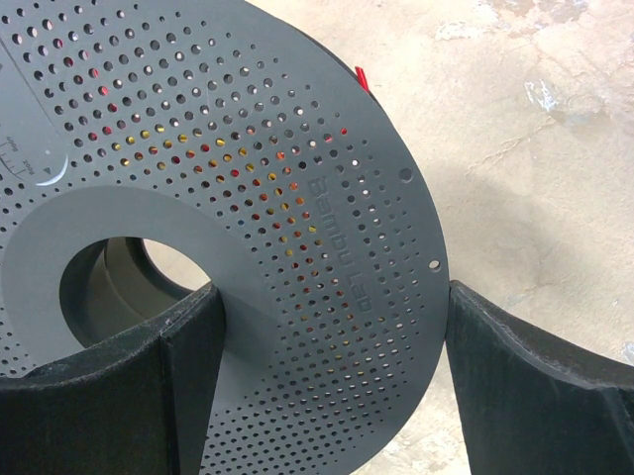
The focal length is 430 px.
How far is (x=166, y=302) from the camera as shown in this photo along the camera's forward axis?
0.579 ft

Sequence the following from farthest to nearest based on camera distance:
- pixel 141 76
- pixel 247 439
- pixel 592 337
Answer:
1. pixel 592 337
2. pixel 247 439
3. pixel 141 76

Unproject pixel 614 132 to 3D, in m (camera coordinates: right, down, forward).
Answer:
(0.179, -0.063, 0.248)

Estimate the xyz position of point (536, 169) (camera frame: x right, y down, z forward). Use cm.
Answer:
(13.9, -4.3, 26.6)

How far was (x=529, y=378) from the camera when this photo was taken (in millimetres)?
77

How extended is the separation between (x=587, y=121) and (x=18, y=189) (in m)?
0.29

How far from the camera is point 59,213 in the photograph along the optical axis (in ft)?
0.42

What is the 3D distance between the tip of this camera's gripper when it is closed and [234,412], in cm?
5.8

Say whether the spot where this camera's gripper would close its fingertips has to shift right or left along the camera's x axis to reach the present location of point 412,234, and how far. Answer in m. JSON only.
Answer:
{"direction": "right", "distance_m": 0.021}

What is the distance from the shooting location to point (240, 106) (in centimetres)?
11.3

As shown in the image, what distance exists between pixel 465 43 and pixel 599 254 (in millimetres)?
166

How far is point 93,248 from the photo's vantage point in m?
0.14

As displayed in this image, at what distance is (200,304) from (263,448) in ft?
0.24

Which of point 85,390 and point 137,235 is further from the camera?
point 137,235

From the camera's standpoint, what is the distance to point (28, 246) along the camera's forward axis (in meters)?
0.13

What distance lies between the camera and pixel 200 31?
10.7 centimetres

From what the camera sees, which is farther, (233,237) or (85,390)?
(233,237)

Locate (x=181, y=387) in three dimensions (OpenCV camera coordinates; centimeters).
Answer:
(-3.2, 3.6, 10.3)

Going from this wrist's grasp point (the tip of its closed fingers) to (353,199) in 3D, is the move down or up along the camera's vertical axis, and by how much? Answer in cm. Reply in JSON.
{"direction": "up", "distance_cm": 2.8}

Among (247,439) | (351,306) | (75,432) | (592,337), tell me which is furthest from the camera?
(592,337)

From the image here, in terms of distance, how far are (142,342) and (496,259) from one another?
0.24 metres

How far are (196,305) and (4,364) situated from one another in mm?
89

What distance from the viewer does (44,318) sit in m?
0.14

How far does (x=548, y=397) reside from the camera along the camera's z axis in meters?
0.07

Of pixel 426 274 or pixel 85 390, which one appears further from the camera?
pixel 426 274

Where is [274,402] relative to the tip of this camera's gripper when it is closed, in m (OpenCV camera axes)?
(-0.021, 0.041, 0.002)

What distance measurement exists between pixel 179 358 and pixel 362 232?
0.193 feet
